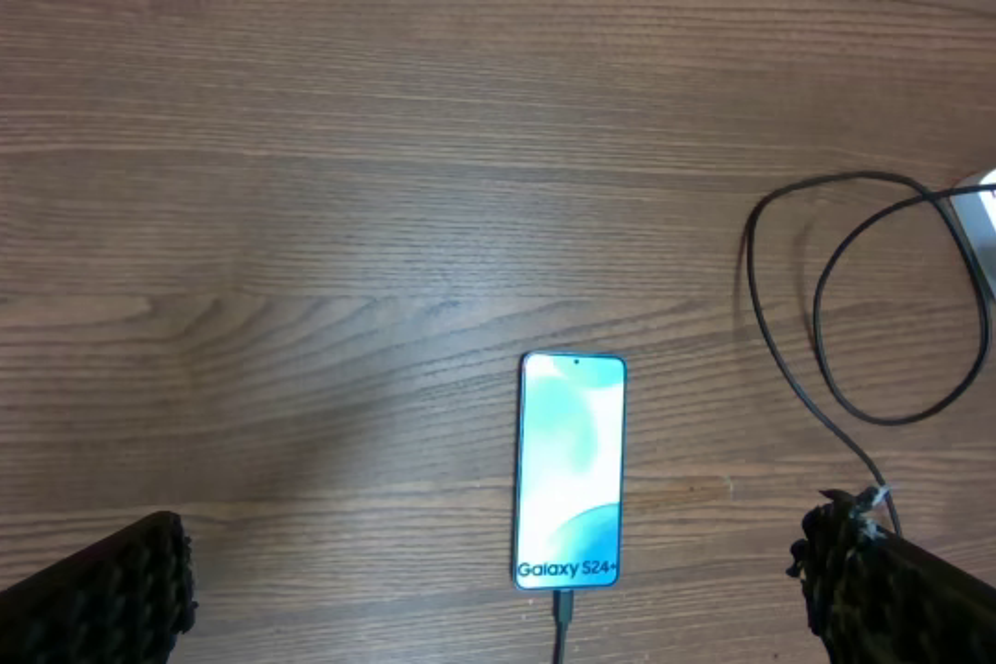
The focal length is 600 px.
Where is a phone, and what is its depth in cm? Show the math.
Position in the image: (567, 528)
Edge pixels: (565, 587), (575, 355)
Span in the image = sqrt((575 - 565)^2 + (587 - 355)^2) = 232 px
Actual span: about 15.6 cm
Depth = focal length * actual span / span in the image = 600 * 15.6 / 232 = 40.3 cm
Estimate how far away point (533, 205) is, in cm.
41.5
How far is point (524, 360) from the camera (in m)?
0.40
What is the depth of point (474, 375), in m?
0.40
